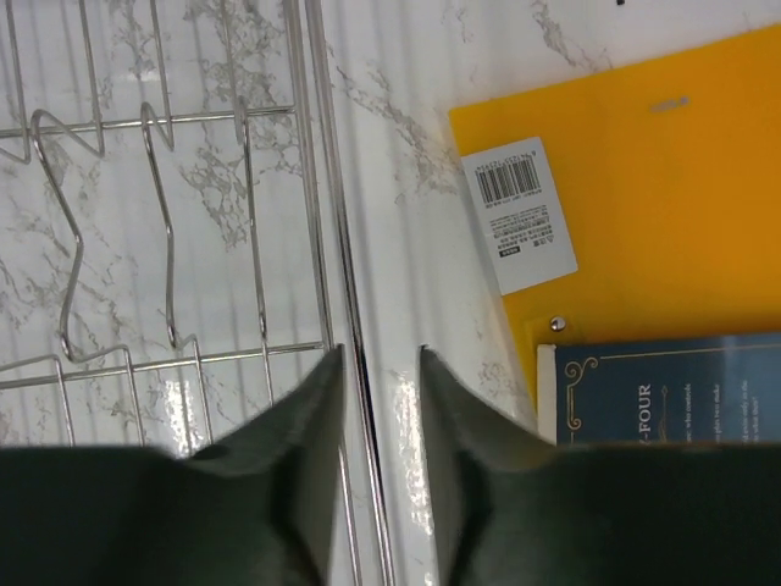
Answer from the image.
Would tapping the dark blue book at pixel (703, 390) from the right move it closer to the middle of the image?
Answer:
Yes
Would a rightward sideways sweep of the gripper, in the camera's view, be the direction that could clip the orange folder at pixel (663, 147)?
Answer:
Yes
Measuring sideways from the rack at pixel (88, 134), which edge of the frame, right or left, could a ruler reach in the shortest distance?
Answer:
Left
